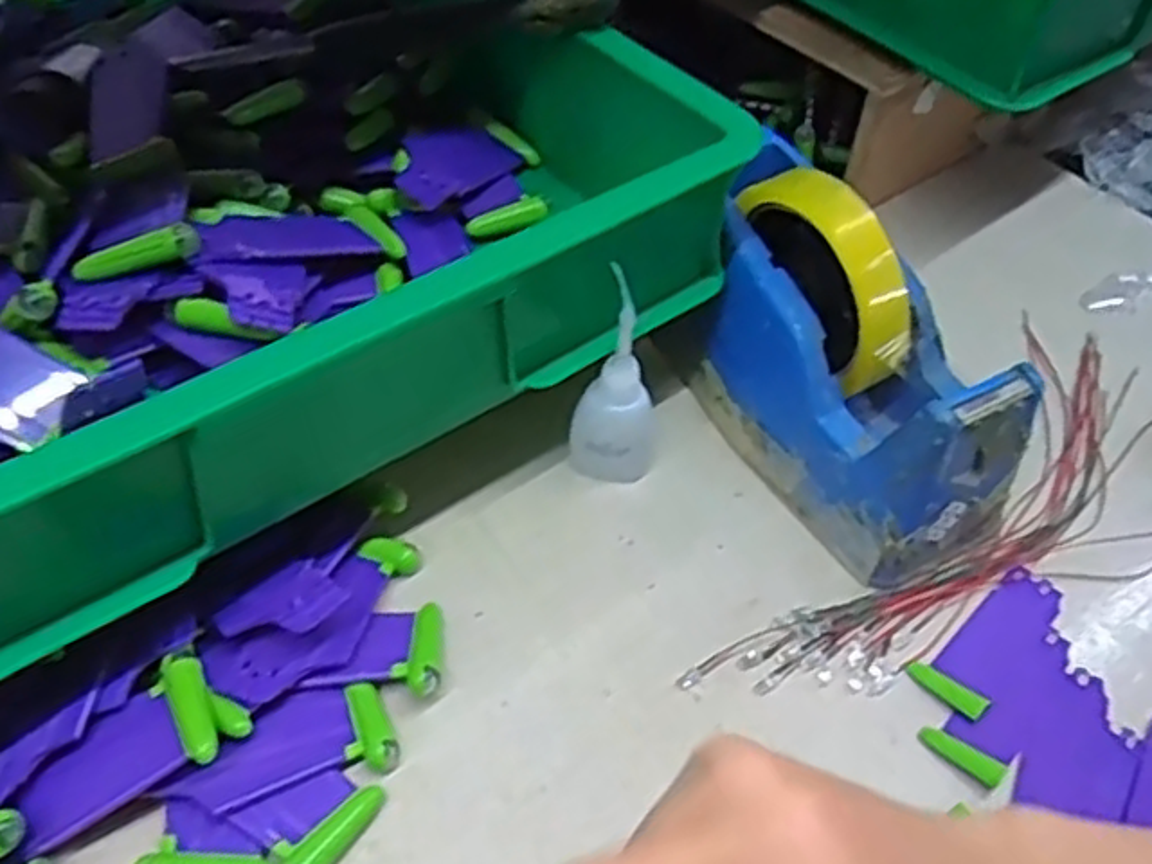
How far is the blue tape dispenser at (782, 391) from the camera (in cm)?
44.8
